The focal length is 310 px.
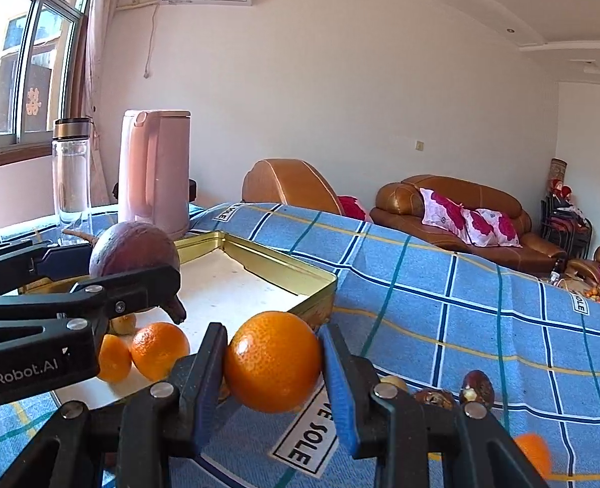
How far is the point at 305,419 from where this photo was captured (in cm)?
19.8

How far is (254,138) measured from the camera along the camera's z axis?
96.65 inches

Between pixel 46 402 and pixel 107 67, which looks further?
pixel 107 67

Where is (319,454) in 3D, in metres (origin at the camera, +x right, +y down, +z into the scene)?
(0.016, 0.138, 0.170)

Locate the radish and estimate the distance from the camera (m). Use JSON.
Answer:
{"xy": [130, 243], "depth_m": 0.132}

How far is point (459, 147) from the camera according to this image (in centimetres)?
282.8

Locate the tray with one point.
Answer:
[306,292]

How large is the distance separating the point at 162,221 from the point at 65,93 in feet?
6.652

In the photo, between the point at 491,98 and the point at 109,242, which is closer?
the point at 109,242

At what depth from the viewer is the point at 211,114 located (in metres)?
2.312

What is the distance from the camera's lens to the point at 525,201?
3183 millimetres

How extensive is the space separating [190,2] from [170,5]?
18.5 centimetres

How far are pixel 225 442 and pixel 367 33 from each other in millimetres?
3026

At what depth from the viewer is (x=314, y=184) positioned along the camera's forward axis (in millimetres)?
1455

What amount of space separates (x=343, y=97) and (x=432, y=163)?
111.1 centimetres

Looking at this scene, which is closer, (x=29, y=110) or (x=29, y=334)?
(x=29, y=334)

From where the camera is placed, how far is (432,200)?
238.0cm

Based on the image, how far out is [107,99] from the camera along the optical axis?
2.042m

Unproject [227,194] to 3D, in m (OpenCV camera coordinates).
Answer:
(-0.617, -0.426, 2.572)
